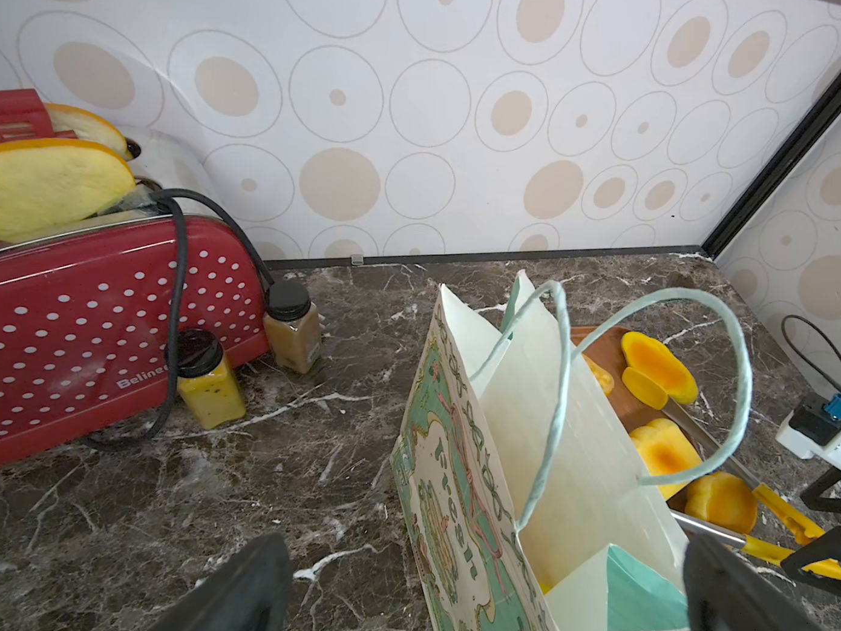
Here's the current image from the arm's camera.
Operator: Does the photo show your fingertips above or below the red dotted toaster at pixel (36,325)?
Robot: Below
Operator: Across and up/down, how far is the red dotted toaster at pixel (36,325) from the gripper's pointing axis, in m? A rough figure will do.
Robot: 0.33 meters left and 0.05 meters down
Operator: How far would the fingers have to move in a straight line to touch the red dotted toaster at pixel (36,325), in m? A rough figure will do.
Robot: Approx. 0.40 meters
